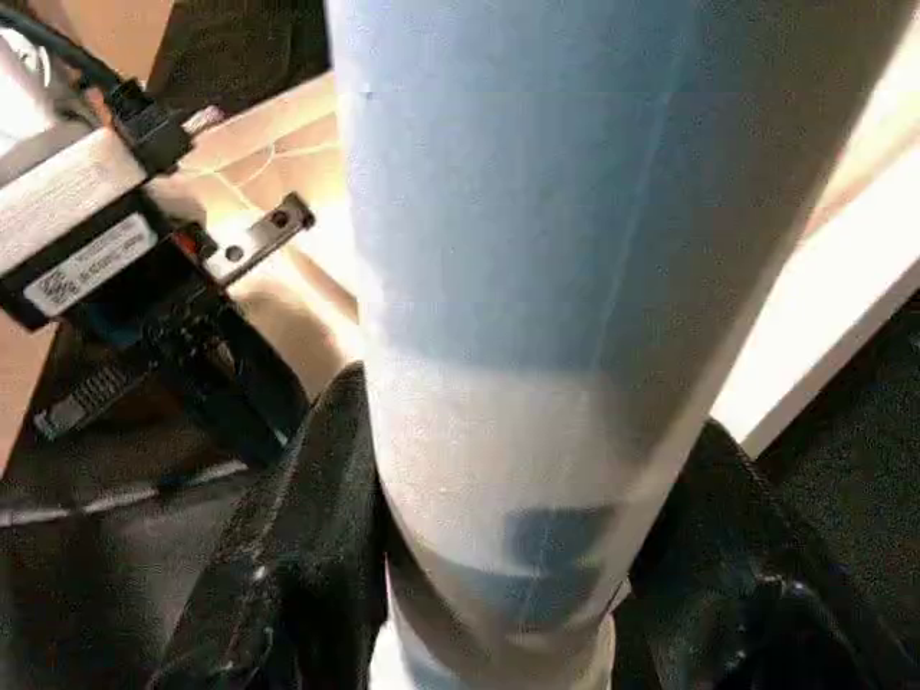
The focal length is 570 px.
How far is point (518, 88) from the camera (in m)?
0.037
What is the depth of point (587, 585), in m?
0.076
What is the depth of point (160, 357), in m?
0.209
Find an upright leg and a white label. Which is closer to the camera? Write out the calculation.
Upright leg: pixel (575, 288), depth ~ 4.5 cm
White label: pixel (76, 268), depth ~ 16.5 cm
Depths: 4.5 < 16.5
Closer: upright leg
